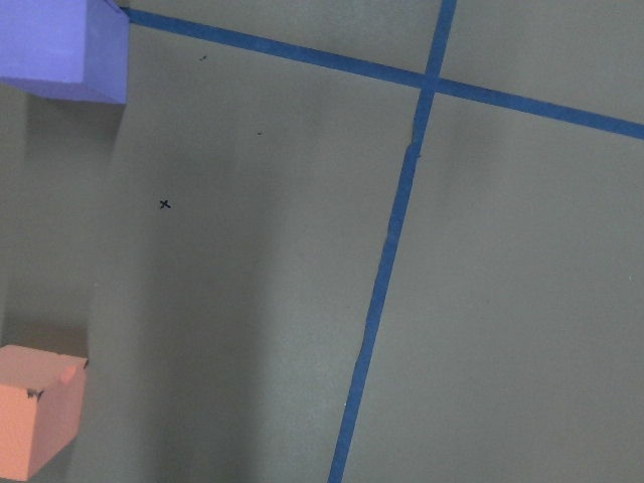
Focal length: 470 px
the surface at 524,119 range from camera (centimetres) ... 33.0
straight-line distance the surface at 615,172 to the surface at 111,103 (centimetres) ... 36.2
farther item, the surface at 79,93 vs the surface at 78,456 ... surface at 78,456
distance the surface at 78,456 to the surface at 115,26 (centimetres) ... 31.0
